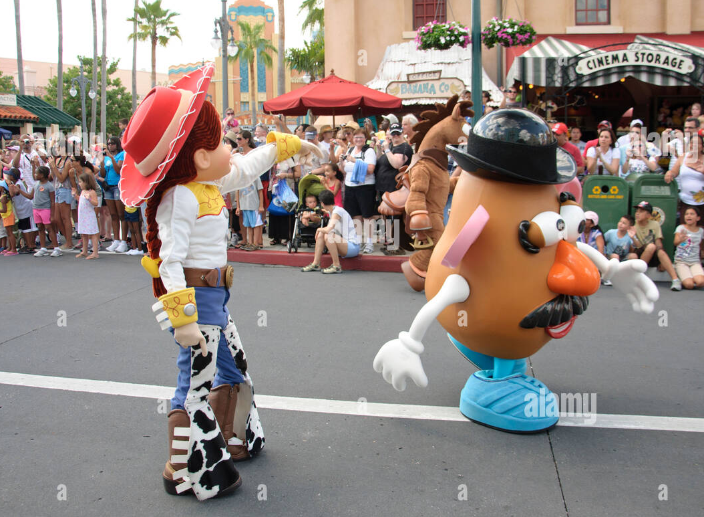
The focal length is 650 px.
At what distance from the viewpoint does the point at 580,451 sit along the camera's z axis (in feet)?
12.0

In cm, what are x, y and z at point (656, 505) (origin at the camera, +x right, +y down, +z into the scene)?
(146, 118, 306)

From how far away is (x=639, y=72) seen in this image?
12.7 meters

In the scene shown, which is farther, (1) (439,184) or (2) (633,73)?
(2) (633,73)

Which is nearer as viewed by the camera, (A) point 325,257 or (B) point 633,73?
(A) point 325,257

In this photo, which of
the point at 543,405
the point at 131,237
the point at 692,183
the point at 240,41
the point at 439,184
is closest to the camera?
the point at 543,405

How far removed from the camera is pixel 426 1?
17.8 meters

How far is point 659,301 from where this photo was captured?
7.14m

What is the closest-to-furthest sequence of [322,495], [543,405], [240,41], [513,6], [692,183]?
[322,495] → [543,405] → [692,183] → [513,6] → [240,41]

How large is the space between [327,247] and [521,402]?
5491 millimetres

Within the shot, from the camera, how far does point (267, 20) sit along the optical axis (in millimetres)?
50279

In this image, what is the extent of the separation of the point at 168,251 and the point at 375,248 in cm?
720

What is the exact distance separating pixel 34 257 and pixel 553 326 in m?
9.66

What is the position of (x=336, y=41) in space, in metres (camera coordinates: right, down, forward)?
(-0.43, -5.99, 17.94)

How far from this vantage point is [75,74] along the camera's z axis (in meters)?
54.7

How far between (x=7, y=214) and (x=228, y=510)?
9941mm

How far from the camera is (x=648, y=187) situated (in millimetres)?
8518

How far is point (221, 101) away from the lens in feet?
192

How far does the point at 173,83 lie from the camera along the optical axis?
3.38m

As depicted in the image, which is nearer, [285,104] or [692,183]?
[692,183]

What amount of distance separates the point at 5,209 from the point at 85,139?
2509 centimetres

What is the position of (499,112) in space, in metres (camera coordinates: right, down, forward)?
(0.84, -0.83, 3.67)

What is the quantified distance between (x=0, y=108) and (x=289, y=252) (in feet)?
88.5
